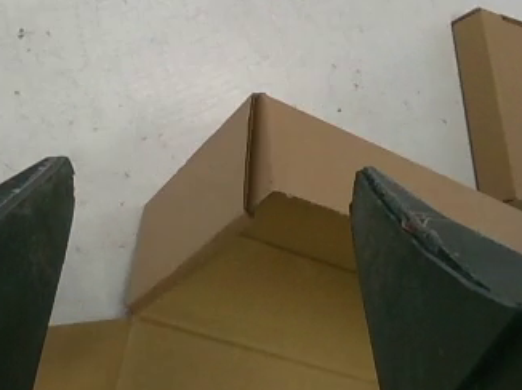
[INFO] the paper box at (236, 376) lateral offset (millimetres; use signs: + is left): -8
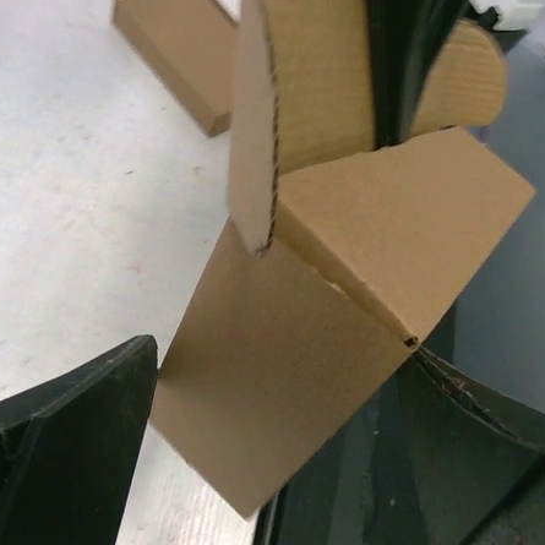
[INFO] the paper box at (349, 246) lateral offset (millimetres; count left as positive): -18
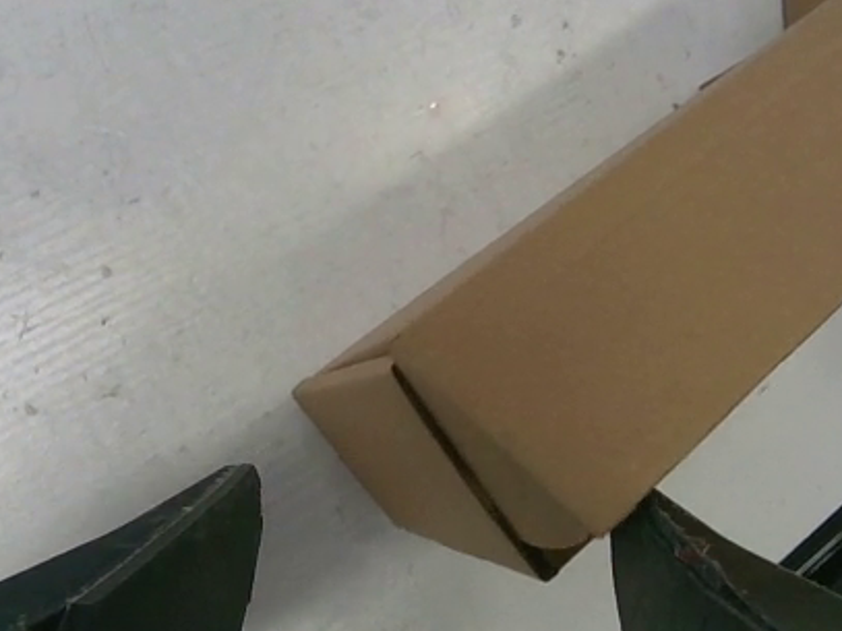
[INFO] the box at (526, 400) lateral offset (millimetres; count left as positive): -16
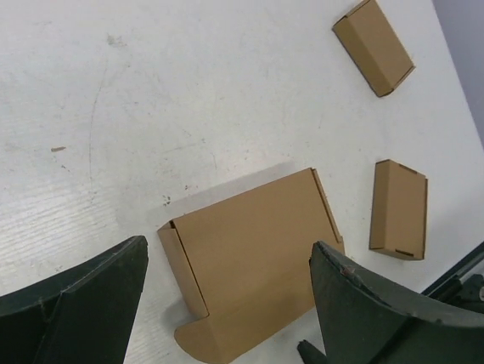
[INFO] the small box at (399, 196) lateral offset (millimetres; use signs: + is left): -232
